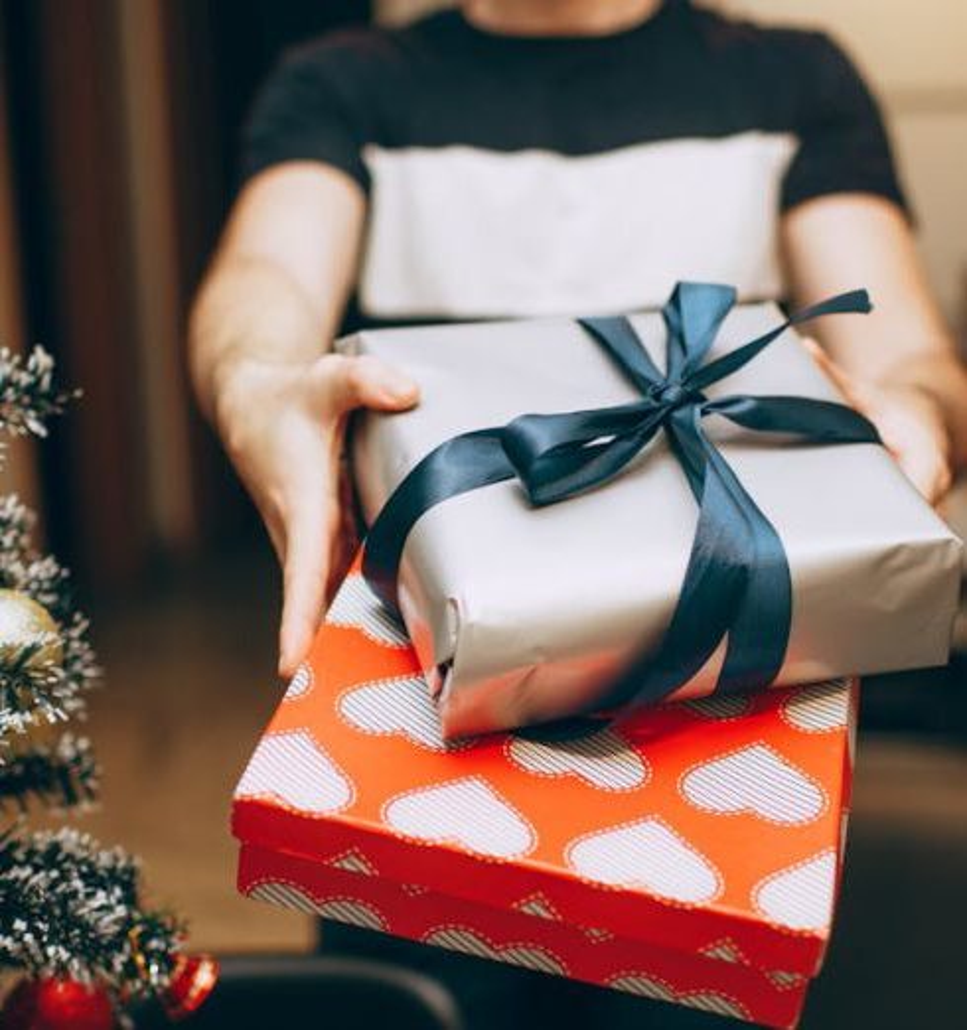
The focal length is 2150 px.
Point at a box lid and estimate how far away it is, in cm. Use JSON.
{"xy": [565, 800], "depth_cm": 112.2}
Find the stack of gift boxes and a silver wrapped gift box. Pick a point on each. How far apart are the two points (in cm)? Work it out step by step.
Stack of gift boxes: pixel (529, 662), depth ≈ 111.4 cm
Silver wrapped gift box: pixel (636, 529), depth ≈ 115.1 cm
Difference across the image ≈ 9.0 cm
Depth difference = 115.1 − 111.4 = 3.7 cm
Distance = √(difference across the image² + depth difference²) = √(9.0² + 3.7²) = 9.7 cm
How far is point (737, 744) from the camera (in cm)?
116.3
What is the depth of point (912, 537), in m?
1.161
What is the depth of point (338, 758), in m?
1.131
